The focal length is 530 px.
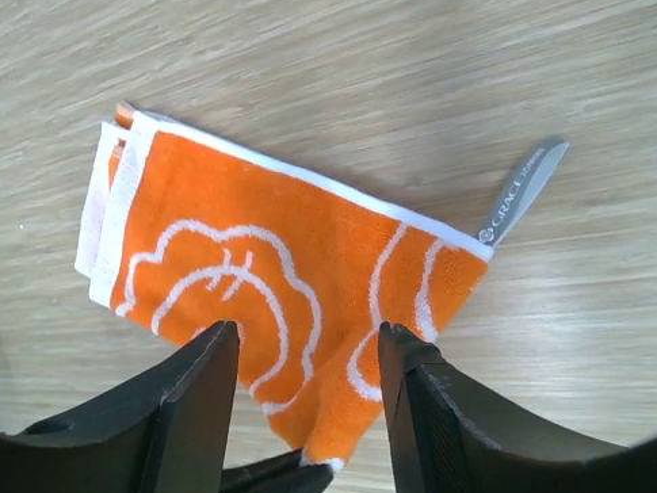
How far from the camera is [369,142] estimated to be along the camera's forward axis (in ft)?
0.881

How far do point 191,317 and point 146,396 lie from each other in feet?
0.812

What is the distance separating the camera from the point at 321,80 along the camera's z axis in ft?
0.892

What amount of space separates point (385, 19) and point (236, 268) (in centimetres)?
15.3

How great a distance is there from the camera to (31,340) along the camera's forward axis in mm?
426

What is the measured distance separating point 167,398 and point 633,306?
21.8cm

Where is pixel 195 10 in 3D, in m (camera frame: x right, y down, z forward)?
(-0.073, -0.129, 0.293)

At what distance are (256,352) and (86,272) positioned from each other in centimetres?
15.8

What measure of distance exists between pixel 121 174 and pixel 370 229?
172mm

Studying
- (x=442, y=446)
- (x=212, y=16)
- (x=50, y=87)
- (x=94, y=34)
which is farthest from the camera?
(x=50, y=87)

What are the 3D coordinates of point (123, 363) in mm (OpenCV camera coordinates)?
(-151, 87, 384)

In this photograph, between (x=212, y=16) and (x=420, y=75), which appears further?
(x=212, y=16)

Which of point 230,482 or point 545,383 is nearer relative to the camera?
point 230,482

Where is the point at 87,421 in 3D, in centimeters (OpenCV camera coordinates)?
(-3.5, 2.6, 7.5)

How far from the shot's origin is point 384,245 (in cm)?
25.8

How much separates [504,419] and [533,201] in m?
0.178

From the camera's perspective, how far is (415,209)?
26.6 centimetres

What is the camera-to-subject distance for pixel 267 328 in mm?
302

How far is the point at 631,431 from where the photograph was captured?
0.803 feet

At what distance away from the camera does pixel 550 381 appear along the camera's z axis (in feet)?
0.840

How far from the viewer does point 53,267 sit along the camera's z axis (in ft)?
1.291

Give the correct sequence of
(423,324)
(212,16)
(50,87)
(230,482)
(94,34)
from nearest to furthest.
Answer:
(230,482)
(423,324)
(212,16)
(94,34)
(50,87)

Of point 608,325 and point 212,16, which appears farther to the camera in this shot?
point 212,16
